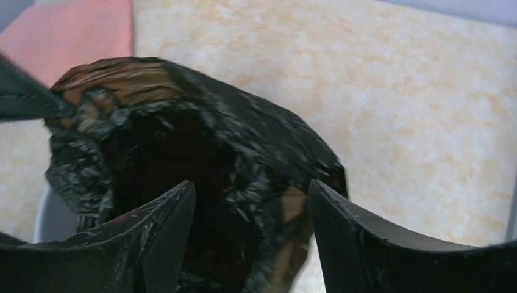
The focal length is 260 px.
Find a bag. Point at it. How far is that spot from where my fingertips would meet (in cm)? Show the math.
Where the fingertips would meet: at (251, 184), depth ≈ 14.9 cm
Bag: at (183, 140), depth ≈ 27.0 cm
Forward = object depth - fingertip depth = 27.0 - 14.9 = 12.1 cm
Right of the fingertips ≈ -7.3 cm
Down from the fingertips ≈ -2.8 cm
Distance = √(forward² + right² + down²) = √(12.1² + (-7.3)² + (-2.8)²) = 14.4 cm
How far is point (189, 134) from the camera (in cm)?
26.8
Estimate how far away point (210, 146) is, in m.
0.267
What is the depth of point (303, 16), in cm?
56.5
